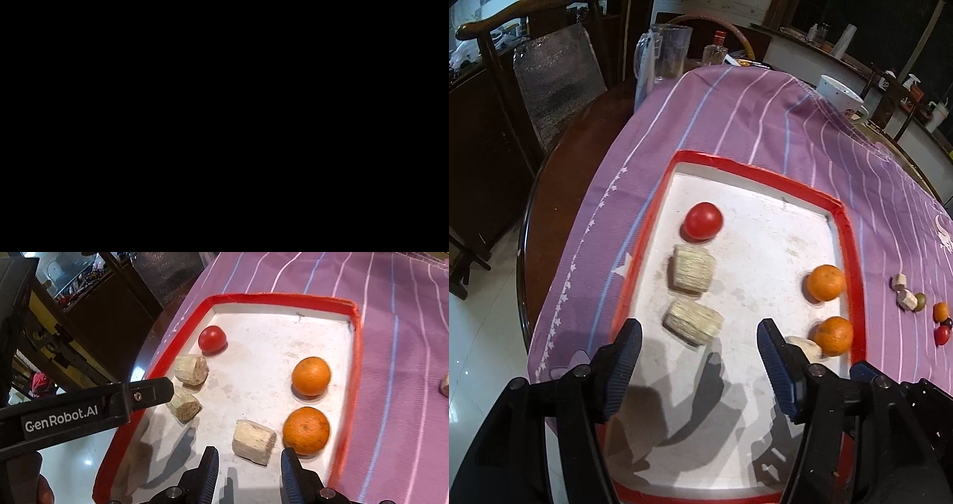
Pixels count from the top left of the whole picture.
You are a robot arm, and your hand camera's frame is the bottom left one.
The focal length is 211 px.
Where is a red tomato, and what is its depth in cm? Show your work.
Pixel: (212, 338)
Edge pixels: (202, 350), (222, 330)
Apparent span = √((222 - 202)² + (350 - 330)²) = 28 px
Real span ≈ 3.2 cm
Depth = focal length × real span / apparent span = 211 × 3.2 / 28 = 24.1 cm
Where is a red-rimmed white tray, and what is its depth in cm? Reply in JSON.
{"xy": [354, 367], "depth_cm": 16.4}
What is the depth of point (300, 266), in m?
0.270
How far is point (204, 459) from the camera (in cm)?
10.5
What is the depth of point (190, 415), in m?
0.200
